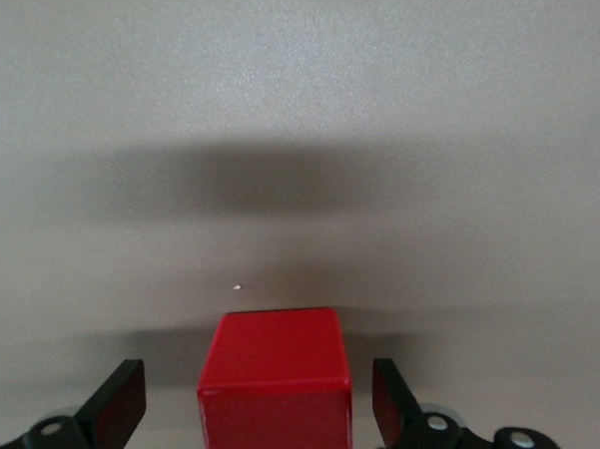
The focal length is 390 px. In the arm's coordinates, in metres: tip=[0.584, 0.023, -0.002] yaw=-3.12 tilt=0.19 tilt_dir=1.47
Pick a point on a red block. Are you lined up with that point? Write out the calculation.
Red block: at (275, 389)
Going straight down, the gripper lands at: (259, 368)
Gap right in the image ≈ 0.009 m
Gap up in the image ≈ 0.019 m, ignoring height (the point only appears below the landing spot because of the viewpoint)
Image right, in the arm's axes = (cos(yaw), sin(yaw)) = (cos(-3.12), sin(-3.12)) = (-1.000, -0.022)
Image up, in the arm's axes = (-sin(yaw), cos(yaw)) = (0.022, -1.000)
Move = gap right × image right + gap up × image up = 0.009 × (-1.000, -0.022) + 0.019 × (0.022, -1.000) = (-0.009, -0.019) m
Goal = tip + move = (0.584, 0.023) + (-0.009, -0.019) = (0.575, 0.004) m
Length of the move = √((-0.009)² + (-0.019)²) = 0.021 m
Lined up (within 0.02 m)? 0.021 ≥ 0.02, so no
